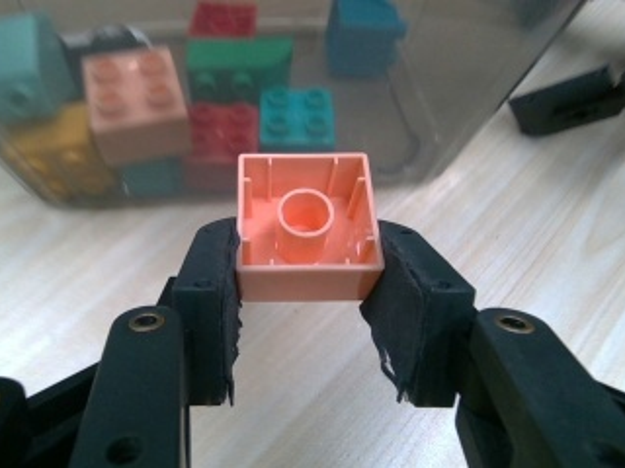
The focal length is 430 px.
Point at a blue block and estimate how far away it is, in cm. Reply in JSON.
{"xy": [293, 110], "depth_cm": 14.0}
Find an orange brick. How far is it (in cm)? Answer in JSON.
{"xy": [139, 121], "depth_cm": 13.7}
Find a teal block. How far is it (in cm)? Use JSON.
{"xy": [10, 69], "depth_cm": 11.5}
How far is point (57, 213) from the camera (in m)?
0.185
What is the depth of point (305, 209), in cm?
10.2
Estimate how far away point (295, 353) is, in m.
0.156
